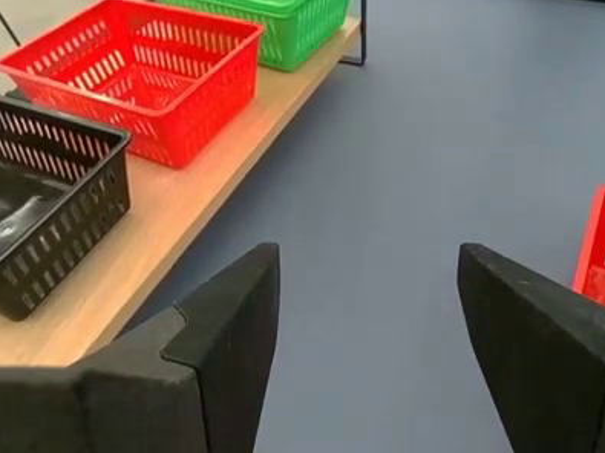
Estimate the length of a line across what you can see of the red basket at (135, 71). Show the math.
Physical span ≈ 16.5 cm
Edge pixels: (7, 54), (249, 102)
Span in pixels = √((249 − 7)² + (102 − 54)²) = 247 px
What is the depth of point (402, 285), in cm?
31.0
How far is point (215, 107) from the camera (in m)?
0.33
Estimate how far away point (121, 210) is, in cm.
29.3
